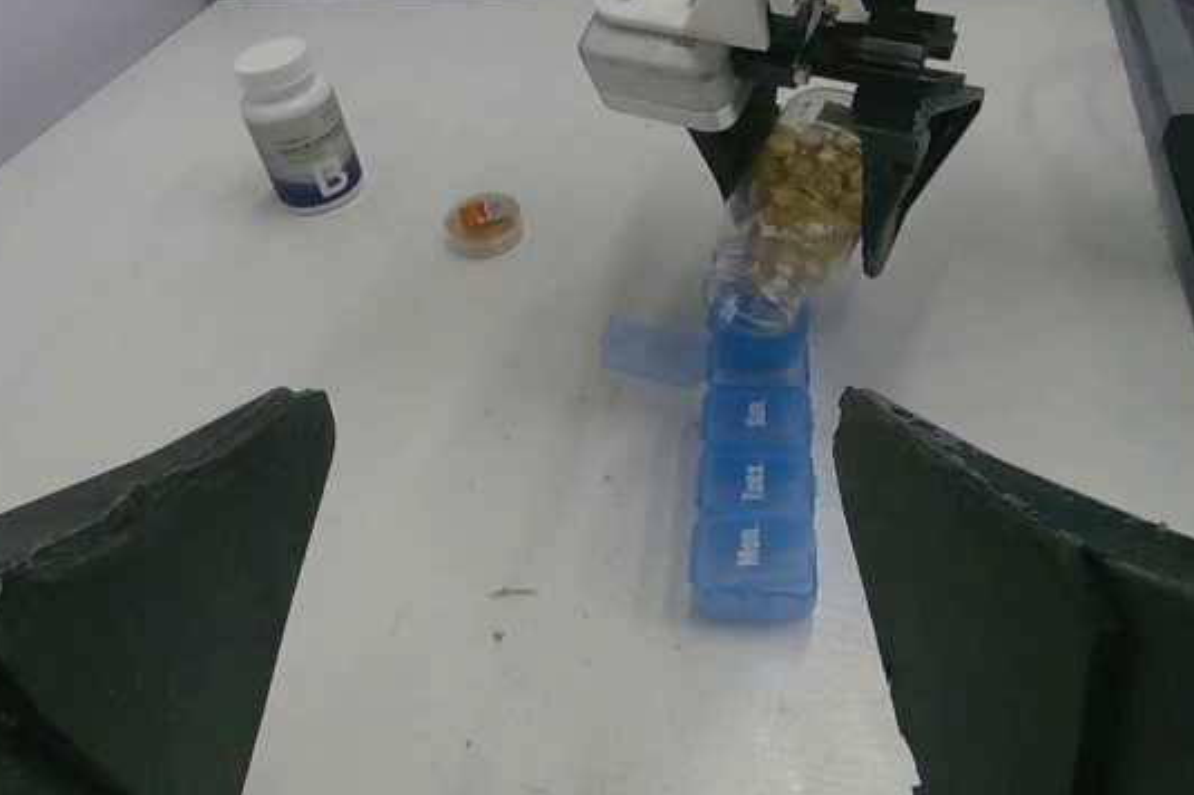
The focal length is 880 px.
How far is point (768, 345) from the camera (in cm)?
34.5
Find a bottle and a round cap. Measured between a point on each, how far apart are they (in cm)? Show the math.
Bottle: pixel (293, 117), depth ≈ 45.9 cm
Round cap: pixel (268, 68), depth ≈ 44.6 cm
Difference in the image plane ≈ 2.4 cm
Depth difference = 45.9 - 44.6 = 1.3 cm
Straight-line distance = sqrt(difference in the image plane^2 + depth difference^2) = sqrt(2.4^2 + 1.3^2) = 2.7 cm
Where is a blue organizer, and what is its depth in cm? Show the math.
Pixel: (755, 537)
Opposite edges: (699, 472), (813, 472)
Apparent size = 813 - 699 = 114 px
True size ≈ 3.8 cm
Distance = focal length * true size / apparent size = 880 * 3.8 / 114 = 29.3 cm
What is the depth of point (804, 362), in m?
0.34
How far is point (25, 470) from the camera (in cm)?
38.1
